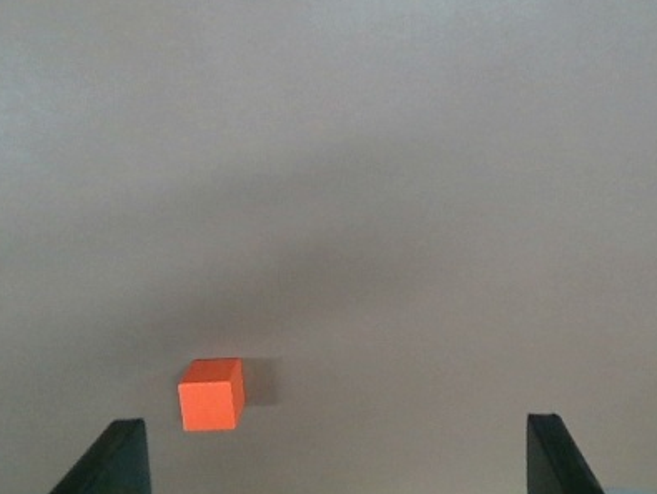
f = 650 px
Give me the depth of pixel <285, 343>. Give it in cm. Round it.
65 cm
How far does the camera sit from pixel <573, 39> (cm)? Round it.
55 cm
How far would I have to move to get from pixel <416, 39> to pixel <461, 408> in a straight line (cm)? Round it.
37 cm
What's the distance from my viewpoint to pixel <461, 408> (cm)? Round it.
66 cm
